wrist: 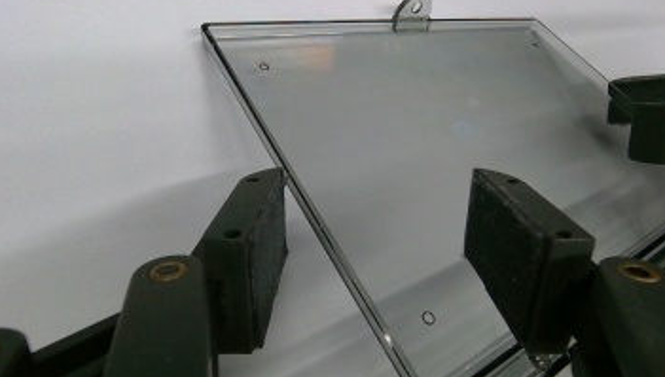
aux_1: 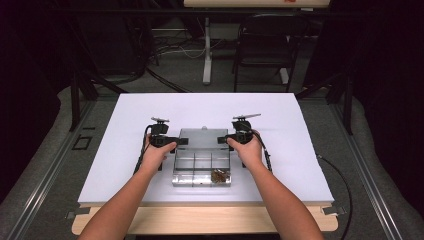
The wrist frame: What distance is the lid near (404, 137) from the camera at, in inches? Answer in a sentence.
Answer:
Relative to the camera, the lid near (404, 137) sits at a depth of 6.1 in.
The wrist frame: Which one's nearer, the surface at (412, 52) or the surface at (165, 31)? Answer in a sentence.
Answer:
Measured from the camera, the closer of the surface at (412, 52) and the surface at (165, 31) is the surface at (165, 31).
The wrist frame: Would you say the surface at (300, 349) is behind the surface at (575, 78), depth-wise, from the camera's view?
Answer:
No
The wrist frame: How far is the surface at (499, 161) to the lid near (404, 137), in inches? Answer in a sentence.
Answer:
The direct distance between the surface at (499, 161) and the lid near (404, 137) works out to 1.9 in.
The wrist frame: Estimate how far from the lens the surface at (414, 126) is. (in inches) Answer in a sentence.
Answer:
Along the camera's viewing axis, the surface at (414, 126) is 6.3 in out.
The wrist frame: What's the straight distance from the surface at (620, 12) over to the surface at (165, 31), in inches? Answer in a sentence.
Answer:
Between the surface at (620, 12) and the surface at (165, 31), the distance is 12.4 in.
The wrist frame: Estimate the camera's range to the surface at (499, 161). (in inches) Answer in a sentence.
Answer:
The distance between the lens and the surface at (499, 161) is 6.8 in.
